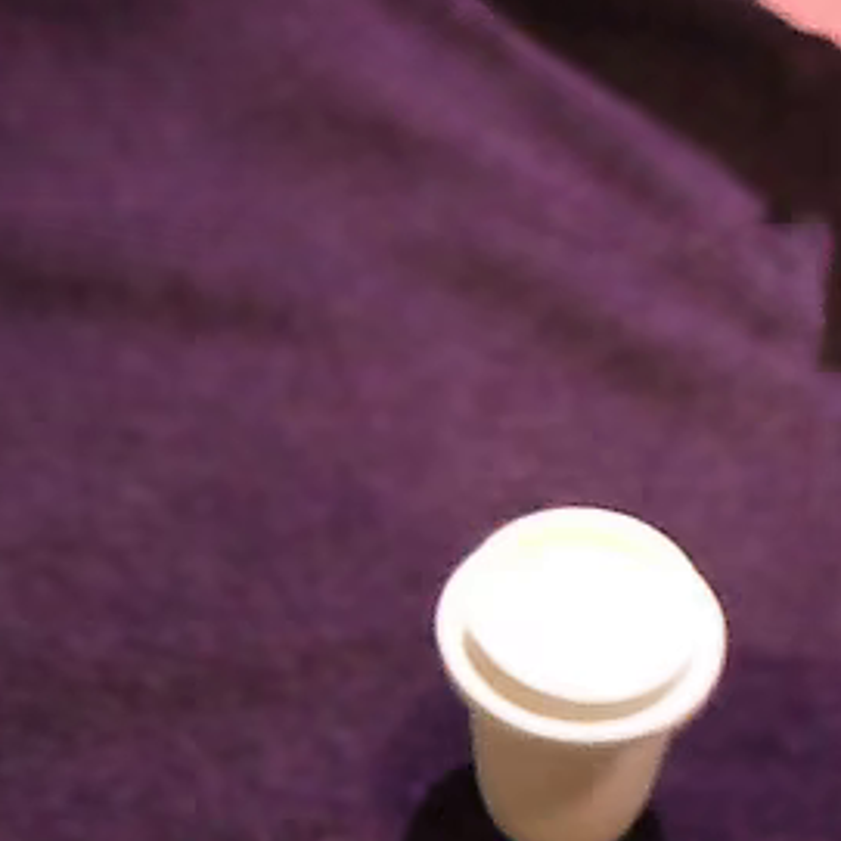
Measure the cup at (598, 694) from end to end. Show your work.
True size ≈ 4.4 cm
Edges: (545, 513), (635, 817)
Size in pixels = √((635 - 545)² + (817 - 513)²) = 317 px
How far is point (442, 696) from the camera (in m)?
0.215
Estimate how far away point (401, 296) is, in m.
0.274
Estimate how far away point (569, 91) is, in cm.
31.7
